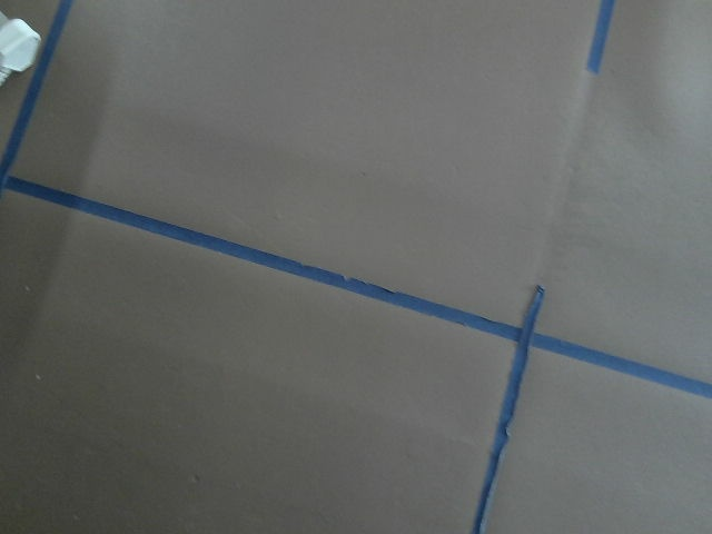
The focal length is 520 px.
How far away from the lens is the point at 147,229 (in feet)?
1.242

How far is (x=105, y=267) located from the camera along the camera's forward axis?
375 mm

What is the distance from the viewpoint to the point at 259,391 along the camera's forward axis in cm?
36.4

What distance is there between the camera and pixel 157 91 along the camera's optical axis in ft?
1.284

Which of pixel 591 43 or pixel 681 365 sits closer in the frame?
pixel 681 365

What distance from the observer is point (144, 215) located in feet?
1.247

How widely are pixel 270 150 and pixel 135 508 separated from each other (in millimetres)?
270

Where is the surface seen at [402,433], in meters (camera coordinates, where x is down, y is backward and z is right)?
(0.114, -0.360, 0.032)

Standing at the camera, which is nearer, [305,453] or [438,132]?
[305,453]

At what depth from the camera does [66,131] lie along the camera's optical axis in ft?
1.272

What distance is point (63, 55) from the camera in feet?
1.296

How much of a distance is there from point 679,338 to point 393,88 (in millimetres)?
275

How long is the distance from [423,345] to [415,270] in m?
0.054

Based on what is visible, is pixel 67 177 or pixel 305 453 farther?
pixel 67 177

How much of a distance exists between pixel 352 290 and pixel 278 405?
0.313 ft

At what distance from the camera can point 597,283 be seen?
1.221 ft

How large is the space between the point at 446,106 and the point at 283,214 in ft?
0.483

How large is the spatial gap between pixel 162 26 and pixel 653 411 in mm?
459

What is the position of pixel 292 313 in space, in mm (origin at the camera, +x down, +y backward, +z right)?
(31, -371, -46)

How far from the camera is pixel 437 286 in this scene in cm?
37.3

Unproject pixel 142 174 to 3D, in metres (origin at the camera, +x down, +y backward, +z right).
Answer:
(-0.071, -0.384, -0.158)
